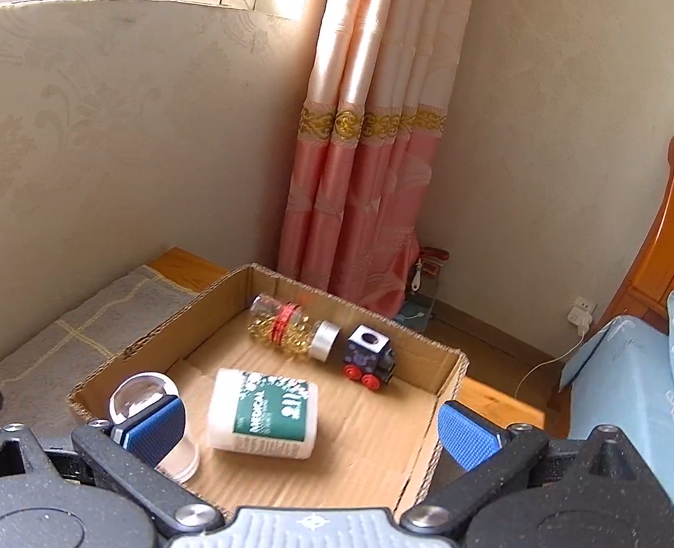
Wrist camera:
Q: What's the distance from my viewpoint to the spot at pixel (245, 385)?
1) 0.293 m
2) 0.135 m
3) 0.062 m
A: 1) 0.293 m
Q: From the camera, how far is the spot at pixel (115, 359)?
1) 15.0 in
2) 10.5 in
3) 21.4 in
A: 2) 10.5 in
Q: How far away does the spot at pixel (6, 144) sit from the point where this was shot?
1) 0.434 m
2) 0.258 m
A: 2) 0.258 m
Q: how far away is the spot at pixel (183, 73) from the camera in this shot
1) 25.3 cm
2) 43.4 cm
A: 2) 43.4 cm
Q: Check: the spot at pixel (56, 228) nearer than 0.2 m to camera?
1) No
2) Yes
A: 1) No
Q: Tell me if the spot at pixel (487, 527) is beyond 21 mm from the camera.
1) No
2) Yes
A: 2) Yes
